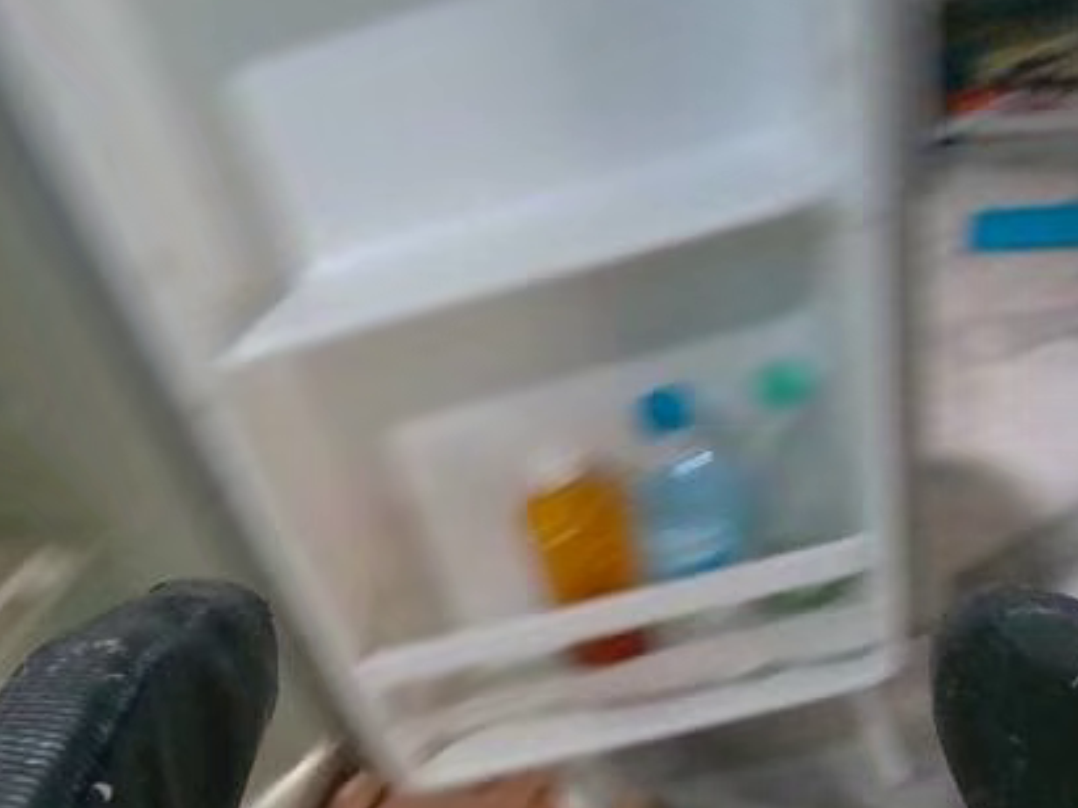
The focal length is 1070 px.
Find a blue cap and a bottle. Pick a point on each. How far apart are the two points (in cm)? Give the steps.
Blue cap: at (664, 407), depth ≈ 59.5 cm
Bottle: at (693, 491), depth ≈ 61.8 cm
Offset in the image plane ≈ 4.9 cm
Depth offset = 61.8 - 59.5 = 2.3 cm
Straight-line distance = √(offset in the image plane² + depth offset²) = √(4.9² + 2.3²) = 5.4 cm
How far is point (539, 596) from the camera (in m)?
0.708
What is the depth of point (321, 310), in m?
0.539
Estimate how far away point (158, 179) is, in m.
0.505
